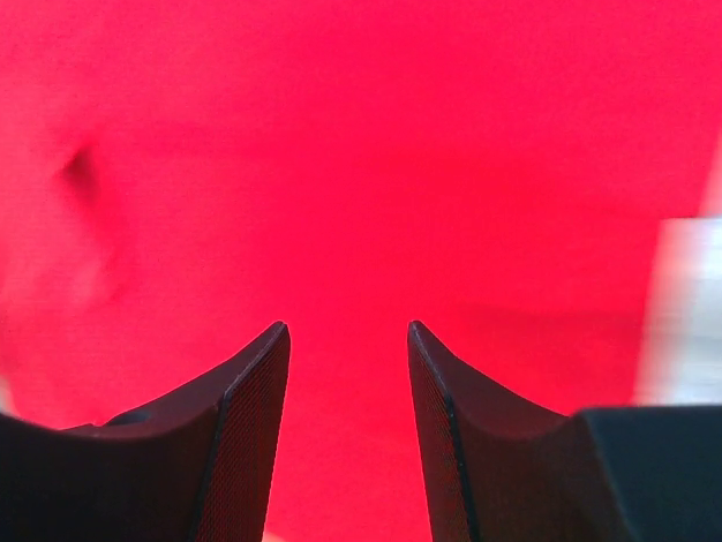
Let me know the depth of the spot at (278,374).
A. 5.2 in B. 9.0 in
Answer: A. 5.2 in
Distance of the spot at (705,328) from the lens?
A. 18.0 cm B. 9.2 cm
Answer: A. 18.0 cm
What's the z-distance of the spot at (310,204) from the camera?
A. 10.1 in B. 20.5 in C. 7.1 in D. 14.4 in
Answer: A. 10.1 in
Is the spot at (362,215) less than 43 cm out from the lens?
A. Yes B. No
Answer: A. Yes
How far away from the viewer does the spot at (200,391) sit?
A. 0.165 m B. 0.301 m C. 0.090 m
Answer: C. 0.090 m
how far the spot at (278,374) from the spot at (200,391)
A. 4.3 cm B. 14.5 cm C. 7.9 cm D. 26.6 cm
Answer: A. 4.3 cm
